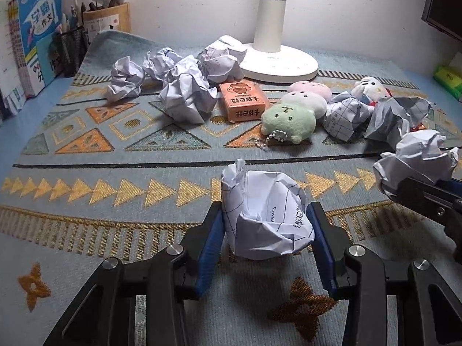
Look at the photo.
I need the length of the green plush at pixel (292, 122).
~5.1 cm.

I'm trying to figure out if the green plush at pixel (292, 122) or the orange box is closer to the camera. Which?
The green plush.

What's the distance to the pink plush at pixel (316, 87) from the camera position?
~24.9 cm.

